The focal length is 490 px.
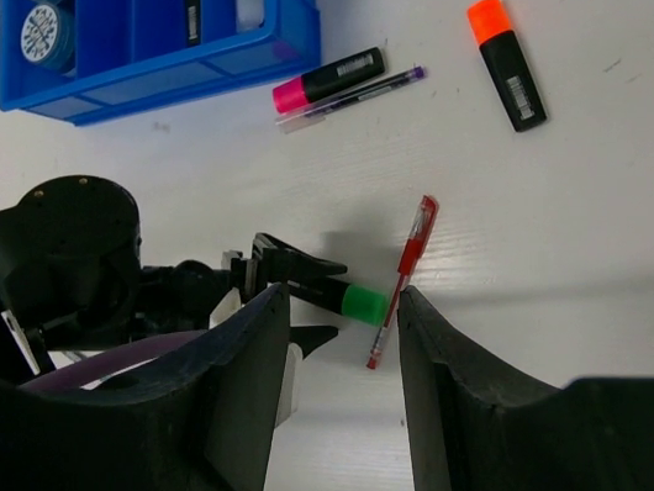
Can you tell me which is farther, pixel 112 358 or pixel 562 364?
pixel 562 364

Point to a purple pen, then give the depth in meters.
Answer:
(351, 100), 0.415 meters

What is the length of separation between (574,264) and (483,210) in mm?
77

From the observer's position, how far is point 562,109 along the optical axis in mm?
340

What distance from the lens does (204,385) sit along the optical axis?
0.254 feet

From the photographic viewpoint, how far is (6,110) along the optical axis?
1.686 feet

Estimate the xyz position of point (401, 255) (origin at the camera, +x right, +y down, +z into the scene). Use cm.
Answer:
(6.2, 0.8, 39.6)

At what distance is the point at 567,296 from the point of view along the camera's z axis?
1.105 ft

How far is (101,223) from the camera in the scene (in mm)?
253

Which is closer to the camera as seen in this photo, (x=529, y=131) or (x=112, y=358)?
(x=112, y=358)

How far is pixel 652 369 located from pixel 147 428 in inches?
13.98

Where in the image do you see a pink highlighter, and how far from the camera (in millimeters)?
(326, 78), 416 millimeters

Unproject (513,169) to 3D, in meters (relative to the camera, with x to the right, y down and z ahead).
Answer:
(0.141, -0.057, 0.355)

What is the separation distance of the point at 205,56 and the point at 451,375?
37.7cm

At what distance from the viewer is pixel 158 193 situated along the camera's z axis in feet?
1.728

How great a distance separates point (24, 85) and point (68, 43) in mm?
76

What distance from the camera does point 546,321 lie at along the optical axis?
1.126 ft

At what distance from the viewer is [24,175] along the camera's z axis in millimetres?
638

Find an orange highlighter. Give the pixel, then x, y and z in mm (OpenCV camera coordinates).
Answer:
(506,46), at (133, -148, 345)

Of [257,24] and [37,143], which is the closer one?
[257,24]
